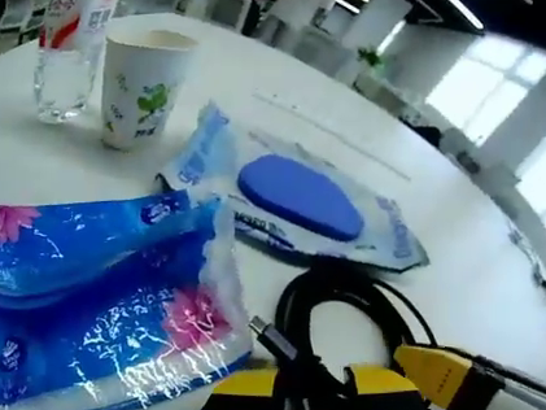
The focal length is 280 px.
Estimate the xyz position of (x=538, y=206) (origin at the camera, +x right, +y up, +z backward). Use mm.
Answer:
(2293, 115, -1581)

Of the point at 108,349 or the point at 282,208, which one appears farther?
the point at 282,208

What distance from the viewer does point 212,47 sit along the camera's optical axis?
0.52 metres

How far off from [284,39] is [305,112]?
2.04m

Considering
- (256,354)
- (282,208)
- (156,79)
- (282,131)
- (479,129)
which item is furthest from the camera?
(479,129)

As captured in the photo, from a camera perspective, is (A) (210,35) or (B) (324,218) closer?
(B) (324,218)

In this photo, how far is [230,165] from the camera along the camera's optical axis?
20.7 centimetres

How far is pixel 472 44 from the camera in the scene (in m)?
2.98

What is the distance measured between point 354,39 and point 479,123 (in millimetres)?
3094

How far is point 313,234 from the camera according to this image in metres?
0.20

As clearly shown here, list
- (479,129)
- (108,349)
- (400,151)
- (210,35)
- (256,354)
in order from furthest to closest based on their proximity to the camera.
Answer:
(479,129) → (210,35) → (400,151) → (256,354) → (108,349)

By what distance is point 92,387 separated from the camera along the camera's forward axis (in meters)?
0.07

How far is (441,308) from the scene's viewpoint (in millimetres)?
214

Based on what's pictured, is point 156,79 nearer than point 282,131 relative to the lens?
Yes

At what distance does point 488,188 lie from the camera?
1624mm

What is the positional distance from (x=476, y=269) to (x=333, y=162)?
27.4cm

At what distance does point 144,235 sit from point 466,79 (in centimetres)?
444.1

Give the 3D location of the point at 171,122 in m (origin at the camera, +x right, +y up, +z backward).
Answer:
(-0.094, 0.078, -0.236)

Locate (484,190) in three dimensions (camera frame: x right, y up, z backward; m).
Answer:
(1.594, 0.186, -1.666)

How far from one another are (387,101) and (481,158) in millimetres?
1302

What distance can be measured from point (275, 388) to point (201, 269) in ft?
0.20

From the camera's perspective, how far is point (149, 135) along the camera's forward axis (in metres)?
0.18

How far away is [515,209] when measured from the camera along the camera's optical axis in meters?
1.80
